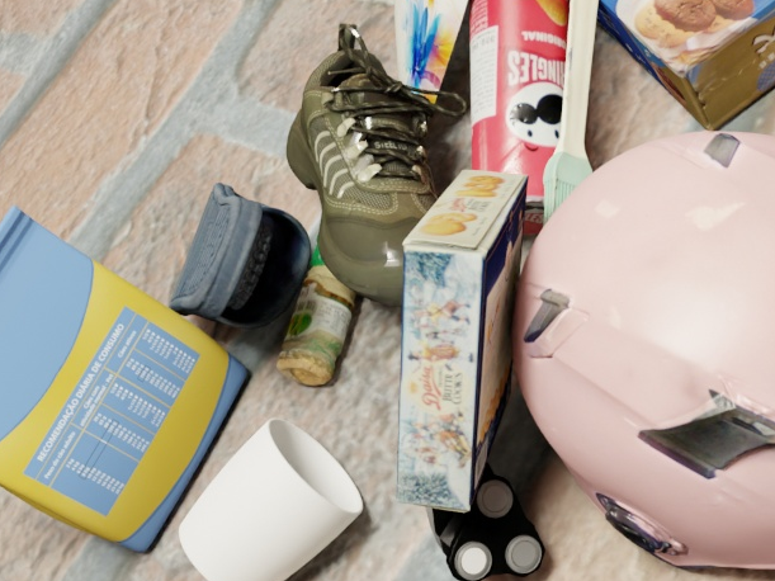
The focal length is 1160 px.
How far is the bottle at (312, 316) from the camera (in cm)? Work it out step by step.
Edge pixels: (316, 247), (310, 386)
Real size parallel to the image plane ≈ 9.8 cm
Apparent size = √((316 − 310)² + (386 − 247)²) = 139 px
Depth = focal length × real size / apparent size = 1160 × 9.8 / 139 = 81.8 cm
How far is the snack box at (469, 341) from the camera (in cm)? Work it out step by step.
Edge pixels: (469, 170), (441, 509)
Real size parallel to the image plane ≈ 18.5 cm
Apparent size = √((469 − 441)² + (509 − 170)²) = 340 px
Depth = focal length × real size / apparent size = 1160 × 18.5 / 340 = 63.1 cm
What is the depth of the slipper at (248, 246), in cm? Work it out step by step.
Edge pixels: (265, 205), (220, 322)
Real size parallel to the image plane ≈ 8.8 cm
Apparent size = √((265 − 220)² + (322 − 205)²) = 125 px
Depth = focal length × real size / apparent size = 1160 × 8.8 / 125 = 81.7 cm
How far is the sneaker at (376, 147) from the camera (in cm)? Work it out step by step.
Edge pixels: (340, 25), (397, 305)
Real size parallel to the image plane ≈ 19.3 cm
Apparent size = √((397 − 340)² + (305 − 25)²) = 286 px
Depth = focal length × real size / apparent size = 1160 × 19.3 / 286 = 78.3 cm
